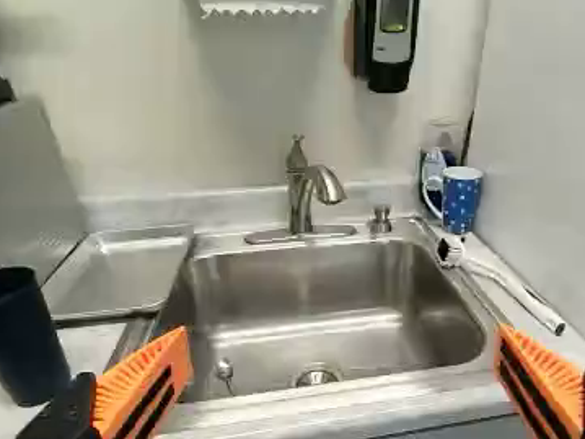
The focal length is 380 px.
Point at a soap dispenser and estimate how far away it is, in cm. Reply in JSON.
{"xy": [390, 2], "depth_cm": 67.2}
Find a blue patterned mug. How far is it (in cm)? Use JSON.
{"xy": [458, 198], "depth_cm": 79.9}
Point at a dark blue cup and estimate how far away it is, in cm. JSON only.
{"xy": [17, 335], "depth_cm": 42.3}
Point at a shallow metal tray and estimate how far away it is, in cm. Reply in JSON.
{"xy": [116, 276], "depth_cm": 72.0}
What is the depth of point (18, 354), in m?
0.431
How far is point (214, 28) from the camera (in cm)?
72.5
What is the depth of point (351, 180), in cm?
91.8
